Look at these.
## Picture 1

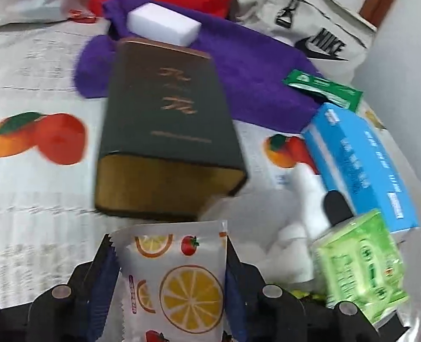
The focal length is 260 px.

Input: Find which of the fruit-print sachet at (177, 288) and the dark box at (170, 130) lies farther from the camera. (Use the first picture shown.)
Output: The dark box
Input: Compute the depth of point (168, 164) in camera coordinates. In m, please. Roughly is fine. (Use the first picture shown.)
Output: 0.12 m
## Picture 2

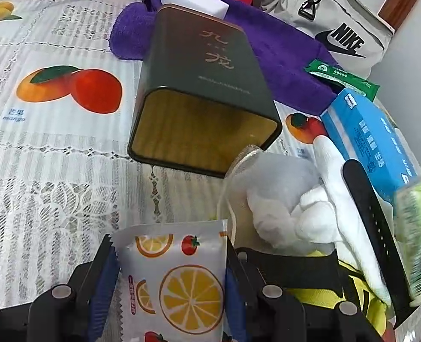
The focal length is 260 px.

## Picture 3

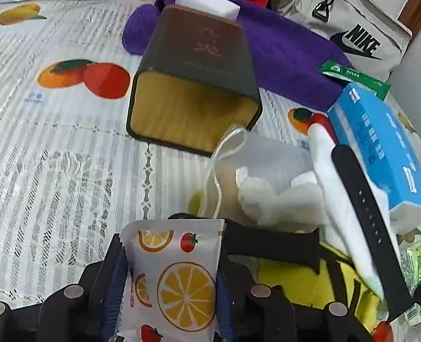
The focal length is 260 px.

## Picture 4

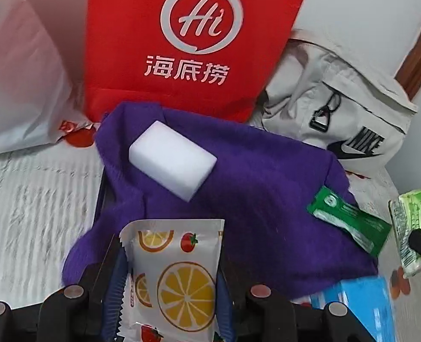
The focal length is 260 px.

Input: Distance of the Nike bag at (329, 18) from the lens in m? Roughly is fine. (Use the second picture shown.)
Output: 0.40 m
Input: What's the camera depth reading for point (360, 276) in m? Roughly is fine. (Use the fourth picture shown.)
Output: 0.28 m
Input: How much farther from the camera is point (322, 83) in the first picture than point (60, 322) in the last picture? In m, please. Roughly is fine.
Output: 0.32 m
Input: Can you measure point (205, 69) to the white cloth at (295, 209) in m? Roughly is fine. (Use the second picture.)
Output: 0.12 m
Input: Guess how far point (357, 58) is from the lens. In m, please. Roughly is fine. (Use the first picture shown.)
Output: 0.48 m
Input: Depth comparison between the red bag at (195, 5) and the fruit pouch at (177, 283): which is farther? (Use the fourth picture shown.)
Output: The red bag
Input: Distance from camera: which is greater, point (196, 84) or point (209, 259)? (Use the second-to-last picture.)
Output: Point (196, 84)
